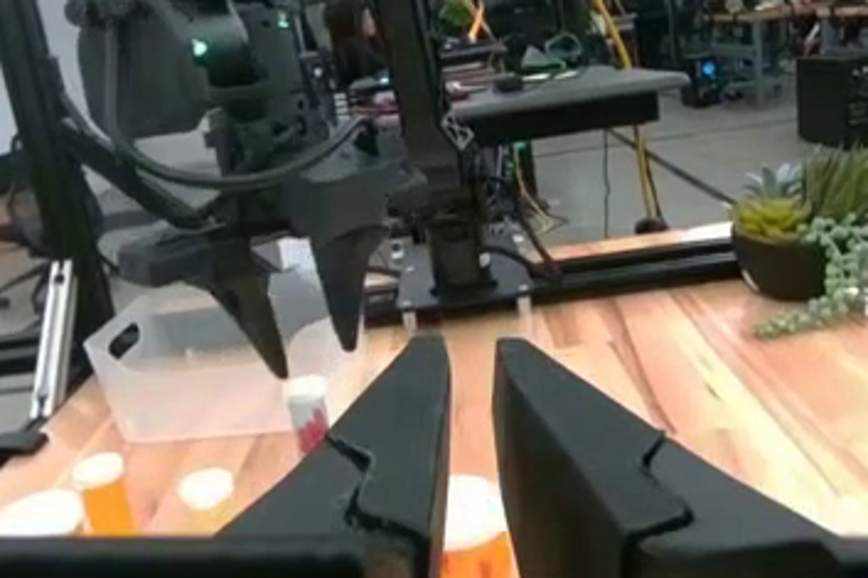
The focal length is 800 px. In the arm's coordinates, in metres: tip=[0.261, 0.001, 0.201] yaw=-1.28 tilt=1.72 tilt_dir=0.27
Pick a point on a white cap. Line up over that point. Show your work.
White cap: at (45, 512)
Spot straight below the gripper: below the picture
Error right in the picture ≈ -0.213 m
Error up in the picture ≈ 0.254 m
Picture right, in the arm's axes = (cos(yaw), sin(yaw)) = (cos(-1.28), sin(-1.28)) = (0.287, -0.958)
Picture up, in the arm's axes = (-sin(yaw), cos(yaw)) = (0.958, 0.287)
Move = error right · picture right + error up · picture up = -0.213 · (0.287, -0.958) + 0.254 · (0.958, 0.287) = (0.182, 0.277) m
Target = tip + move = (0.261, 0.001) + (0.182, 0.277) = (0.443, 0.278) m
Distance to move = √(0.182² + 0.277²) = 0.331 m
Already lined up (within 0.02 m)? 0.331 ≥ 0.02, so no
